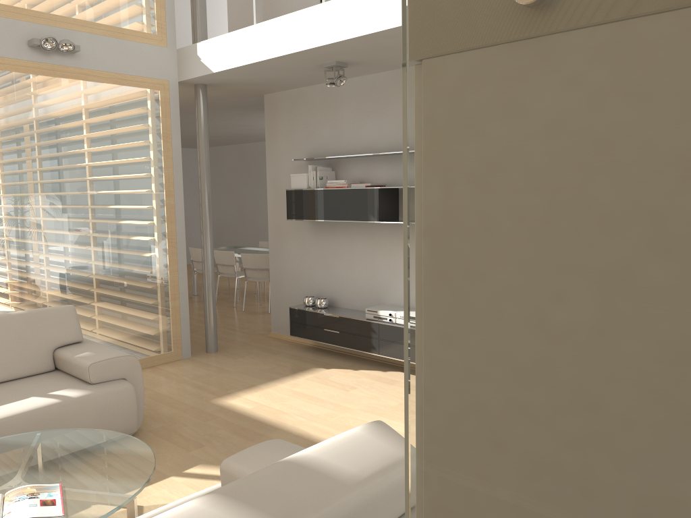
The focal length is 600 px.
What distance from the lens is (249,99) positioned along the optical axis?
22.6ft

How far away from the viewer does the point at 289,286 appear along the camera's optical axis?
259 inches

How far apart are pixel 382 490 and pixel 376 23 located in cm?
323

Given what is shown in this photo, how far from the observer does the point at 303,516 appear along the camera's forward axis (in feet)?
5.13

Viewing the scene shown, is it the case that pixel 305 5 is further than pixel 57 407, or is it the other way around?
pixel 305 5

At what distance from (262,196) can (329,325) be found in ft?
23.9

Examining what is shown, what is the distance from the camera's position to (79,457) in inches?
114

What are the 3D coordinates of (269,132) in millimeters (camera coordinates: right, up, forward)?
(-832, 1386, 6558)

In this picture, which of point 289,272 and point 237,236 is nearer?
point 289,272

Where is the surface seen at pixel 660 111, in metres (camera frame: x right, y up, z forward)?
(0.15, 0.07, 0.28)

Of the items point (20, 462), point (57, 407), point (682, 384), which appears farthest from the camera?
point (57, 407)

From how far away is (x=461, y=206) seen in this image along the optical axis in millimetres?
362

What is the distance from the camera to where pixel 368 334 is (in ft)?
17.9

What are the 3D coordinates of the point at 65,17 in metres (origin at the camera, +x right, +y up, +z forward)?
(-2.31, 1.99, 4.92)

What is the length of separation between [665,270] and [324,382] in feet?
16.4

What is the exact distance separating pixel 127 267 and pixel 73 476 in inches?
119

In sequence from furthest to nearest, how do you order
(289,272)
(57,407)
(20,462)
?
(289,272), (57,407), (20,462)

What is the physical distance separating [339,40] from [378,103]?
4.15 ft

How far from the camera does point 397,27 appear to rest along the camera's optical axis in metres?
3.96

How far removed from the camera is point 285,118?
6.36 meters

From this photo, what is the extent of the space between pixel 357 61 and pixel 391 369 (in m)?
2.72

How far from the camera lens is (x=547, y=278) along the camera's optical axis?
330mm
